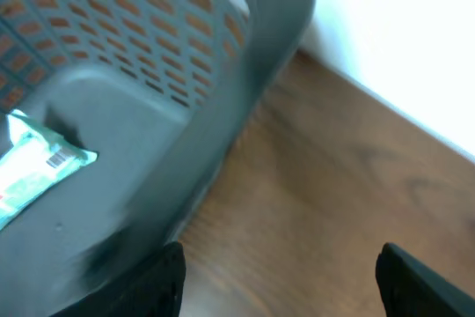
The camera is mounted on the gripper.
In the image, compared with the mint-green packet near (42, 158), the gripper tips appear lower.
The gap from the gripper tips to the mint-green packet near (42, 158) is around 310mm.
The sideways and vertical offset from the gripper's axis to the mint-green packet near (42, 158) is 241mm left and 55mm down.
